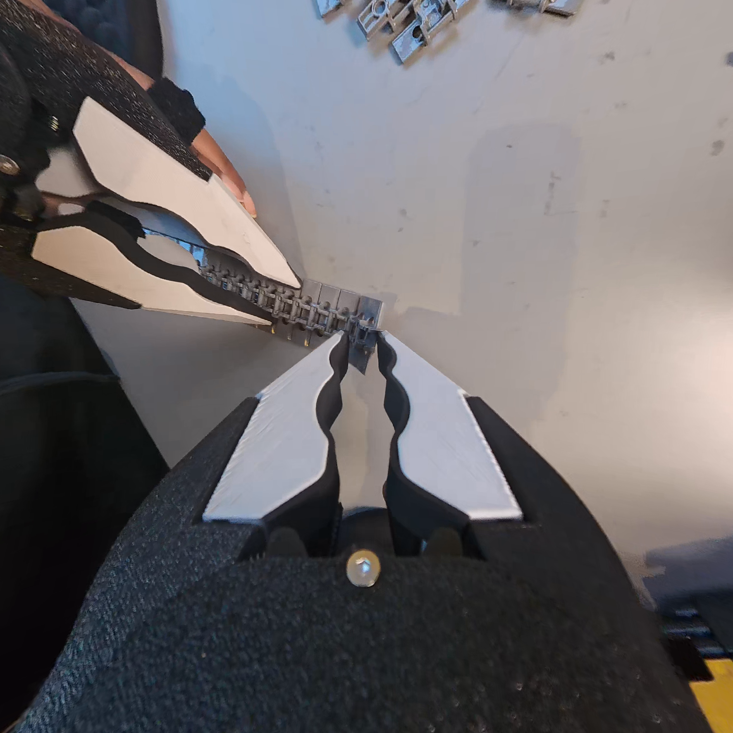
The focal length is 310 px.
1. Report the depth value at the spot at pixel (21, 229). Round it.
12 cm
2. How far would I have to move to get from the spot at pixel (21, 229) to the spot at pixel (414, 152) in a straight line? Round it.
17 cm
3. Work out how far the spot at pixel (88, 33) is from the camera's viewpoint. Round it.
18 cm
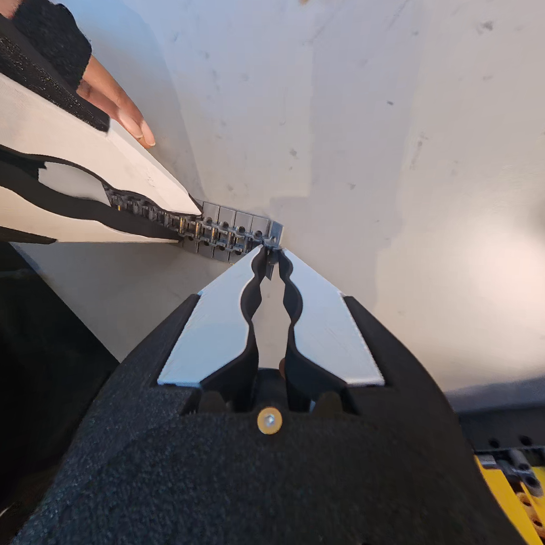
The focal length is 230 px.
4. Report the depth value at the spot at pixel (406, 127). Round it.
12 cm
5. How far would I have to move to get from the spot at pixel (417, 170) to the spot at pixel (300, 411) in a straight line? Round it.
18 cm
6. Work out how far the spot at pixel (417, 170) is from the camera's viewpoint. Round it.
13 cm
